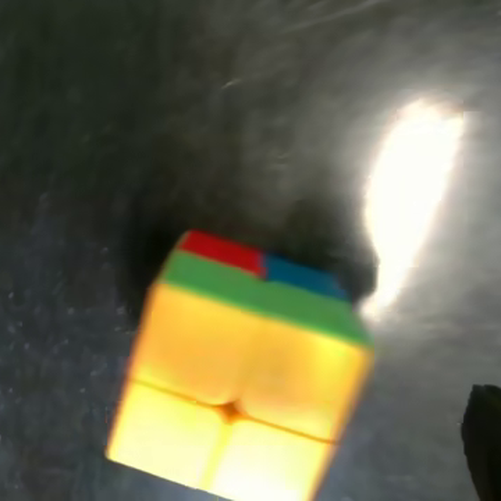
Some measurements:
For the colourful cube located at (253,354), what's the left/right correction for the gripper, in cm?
Right 1.3 cm
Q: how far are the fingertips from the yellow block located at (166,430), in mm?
17 mm
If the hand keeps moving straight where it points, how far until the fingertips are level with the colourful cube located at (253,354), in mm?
6 mm
